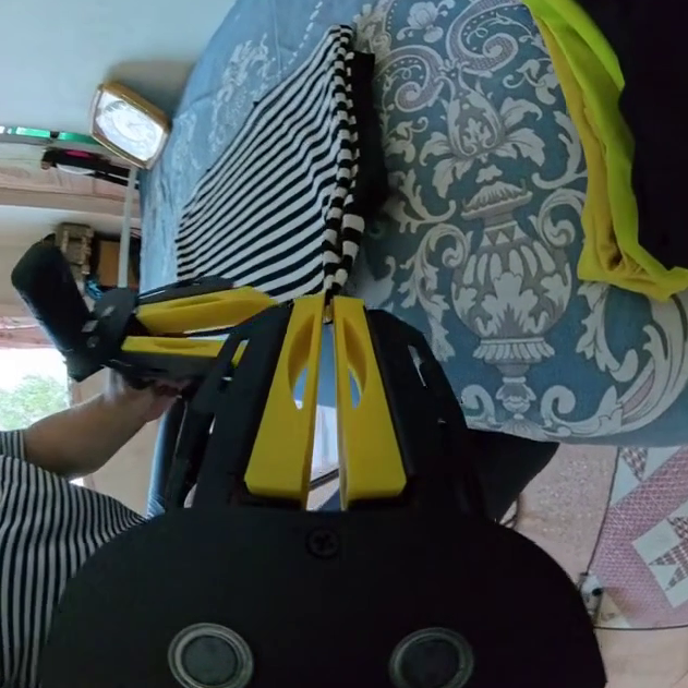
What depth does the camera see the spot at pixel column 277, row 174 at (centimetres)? 41.6 cm
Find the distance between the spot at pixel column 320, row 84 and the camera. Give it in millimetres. 316 mm
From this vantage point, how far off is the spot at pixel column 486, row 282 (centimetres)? 21.7 cm
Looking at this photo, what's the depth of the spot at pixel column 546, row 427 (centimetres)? 19.9 cm
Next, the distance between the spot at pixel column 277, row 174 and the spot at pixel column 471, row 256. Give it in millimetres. 337 mm
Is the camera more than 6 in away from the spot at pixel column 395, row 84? Yes
